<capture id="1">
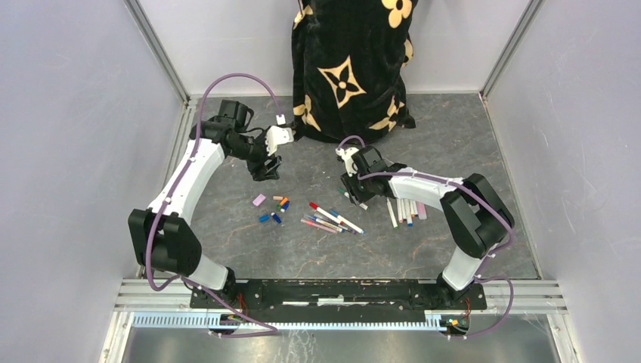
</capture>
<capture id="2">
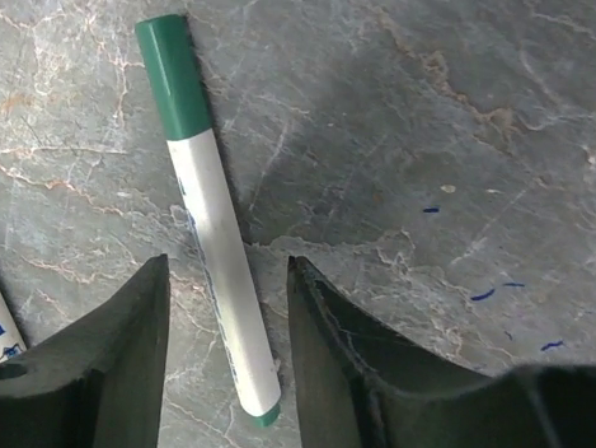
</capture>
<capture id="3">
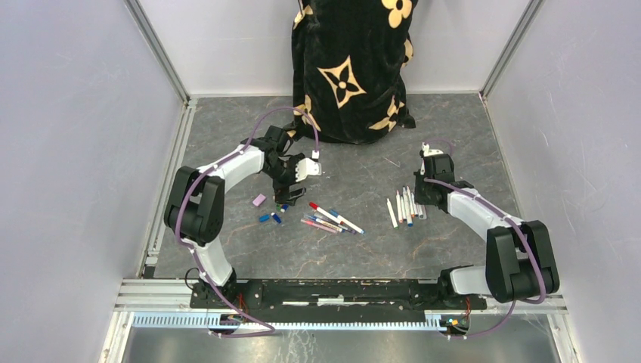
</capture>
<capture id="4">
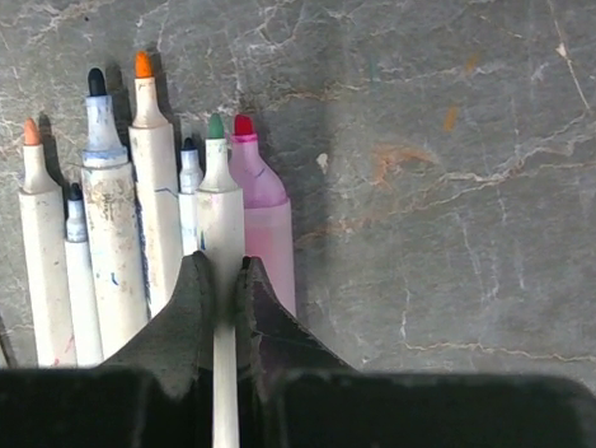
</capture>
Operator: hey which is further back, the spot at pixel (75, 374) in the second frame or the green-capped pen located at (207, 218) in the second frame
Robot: green-capped pen located at (207, 218) in the second frame
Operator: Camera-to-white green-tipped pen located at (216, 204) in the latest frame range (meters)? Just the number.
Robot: 0.134
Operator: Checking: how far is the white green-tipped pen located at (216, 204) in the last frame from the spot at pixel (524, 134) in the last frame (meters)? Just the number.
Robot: 0.094
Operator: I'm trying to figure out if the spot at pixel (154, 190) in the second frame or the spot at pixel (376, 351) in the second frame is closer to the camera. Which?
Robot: spot at pixel (376, 351) in the second frame
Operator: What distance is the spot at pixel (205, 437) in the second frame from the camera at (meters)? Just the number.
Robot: 0.183
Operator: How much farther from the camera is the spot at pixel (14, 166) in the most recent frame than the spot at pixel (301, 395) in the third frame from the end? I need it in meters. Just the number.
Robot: 0.038
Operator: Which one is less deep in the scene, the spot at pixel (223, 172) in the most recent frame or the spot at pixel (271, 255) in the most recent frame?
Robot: spot at pixel (223, 172) in the most recent frame
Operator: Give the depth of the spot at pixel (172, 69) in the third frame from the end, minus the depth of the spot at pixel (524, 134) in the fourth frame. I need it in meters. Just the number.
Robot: -0.033
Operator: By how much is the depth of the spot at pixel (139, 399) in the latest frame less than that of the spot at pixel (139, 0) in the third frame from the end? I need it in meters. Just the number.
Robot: 0.100
